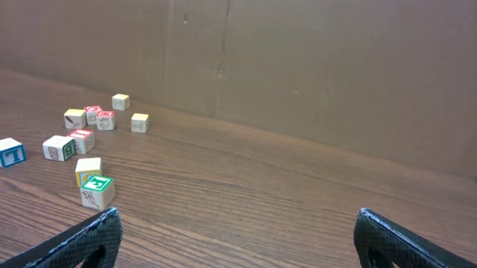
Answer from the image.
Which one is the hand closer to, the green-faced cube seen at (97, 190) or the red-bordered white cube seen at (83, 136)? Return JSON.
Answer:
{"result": "green-faced cube"}
